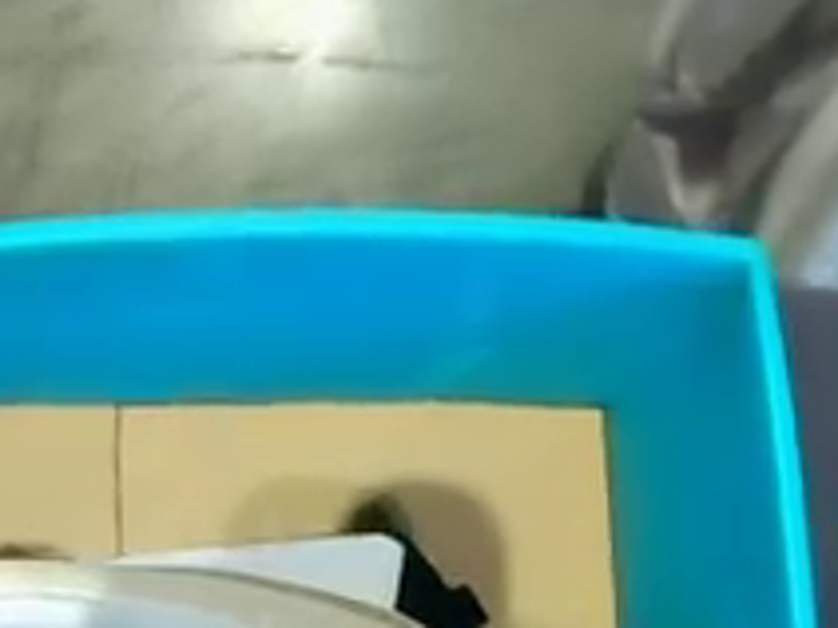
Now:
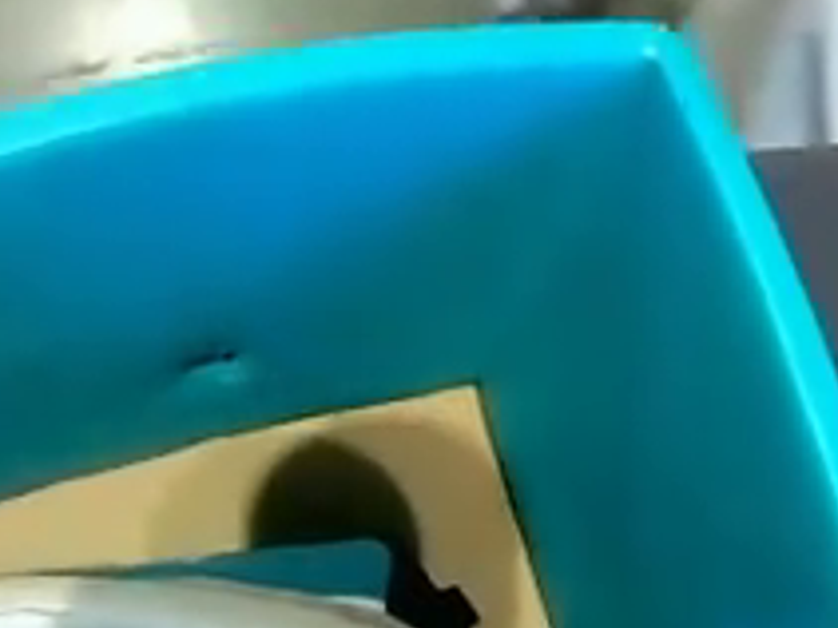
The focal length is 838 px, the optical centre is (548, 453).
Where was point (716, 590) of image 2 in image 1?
[720, 530]
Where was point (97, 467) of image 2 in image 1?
[366, 394]
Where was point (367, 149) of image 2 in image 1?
[609, 279]
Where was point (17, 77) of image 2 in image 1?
[215, 45]
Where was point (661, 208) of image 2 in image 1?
[734, 336]
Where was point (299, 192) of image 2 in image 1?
[571, 289]
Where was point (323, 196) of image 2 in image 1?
[580, 292]
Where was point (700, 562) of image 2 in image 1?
[715, 515]
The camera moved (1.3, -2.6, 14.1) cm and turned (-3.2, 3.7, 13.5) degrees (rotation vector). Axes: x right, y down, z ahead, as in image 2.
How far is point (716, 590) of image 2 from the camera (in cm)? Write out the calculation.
Match in image 1: (720, 530)
Lens distortion: small
With the camera's turn undone = (720, 530) rotated by (3.2, -3.7, -13.5) degrees = (672, 447)
Parallax in y = 447 - 590 = -143 px
Pixels from centre = 447 - 453 = -6 px
Depth = (focal length × move down - pixels from centre × move ahead) / parallax = (838 × (-2.6) - (-6) × 14.1) / (-143) = (-2178.8 - (-84.6)) / (-143) = -2094.2 / (-143) = 14.6 cm
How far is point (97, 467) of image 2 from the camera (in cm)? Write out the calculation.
Match in image 1: (366, 394)
Lens distortion: too large to triangulate
Estimated depth ≈ 19.5 cm
